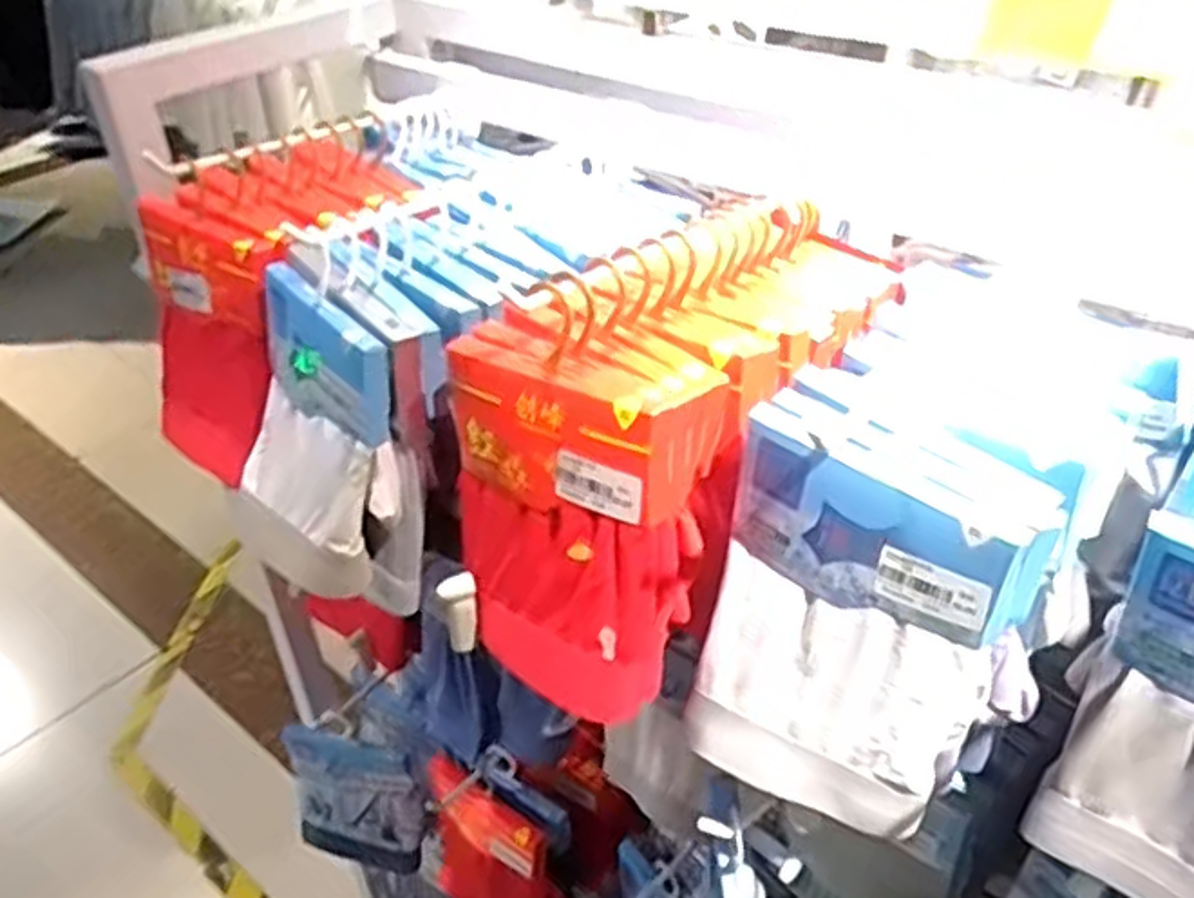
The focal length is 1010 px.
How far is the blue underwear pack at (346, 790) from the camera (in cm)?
99.3
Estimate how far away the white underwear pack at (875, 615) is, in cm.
45.3
